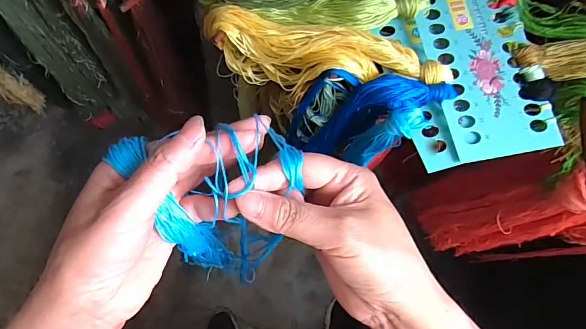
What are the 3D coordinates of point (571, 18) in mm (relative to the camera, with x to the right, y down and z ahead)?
(258, -137, 375)

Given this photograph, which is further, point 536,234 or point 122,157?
point 536,234

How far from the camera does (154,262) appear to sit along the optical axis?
0.25 meters

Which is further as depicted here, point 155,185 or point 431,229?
point 431,229

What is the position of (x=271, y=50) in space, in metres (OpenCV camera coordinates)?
(-0.019, -0.098, 0.326)

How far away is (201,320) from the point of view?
1.17 metres

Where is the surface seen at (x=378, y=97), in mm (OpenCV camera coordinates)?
(66, -52, 303)

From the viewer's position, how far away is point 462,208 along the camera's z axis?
2.013ft

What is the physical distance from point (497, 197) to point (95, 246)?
508mm

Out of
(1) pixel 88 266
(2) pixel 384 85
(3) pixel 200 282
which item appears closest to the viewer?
(1) pixel 88 266

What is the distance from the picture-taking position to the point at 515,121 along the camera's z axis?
0.995ft

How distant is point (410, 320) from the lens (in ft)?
0.76

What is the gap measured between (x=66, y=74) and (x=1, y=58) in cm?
11.5

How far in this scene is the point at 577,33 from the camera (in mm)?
366

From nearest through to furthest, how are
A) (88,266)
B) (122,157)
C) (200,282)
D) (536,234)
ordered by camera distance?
(88,266), (122,157), (536,234), (200,282)

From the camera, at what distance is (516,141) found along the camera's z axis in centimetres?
29.7

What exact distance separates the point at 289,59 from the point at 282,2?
49 millimetres

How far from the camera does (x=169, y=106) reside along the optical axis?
74.4cm

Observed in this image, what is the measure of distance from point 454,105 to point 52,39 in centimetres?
65.1

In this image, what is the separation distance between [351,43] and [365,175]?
0.373 ft

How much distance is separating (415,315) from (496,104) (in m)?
0.17

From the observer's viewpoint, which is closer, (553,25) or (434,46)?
(434,46)

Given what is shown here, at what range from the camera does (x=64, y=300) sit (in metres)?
0.20
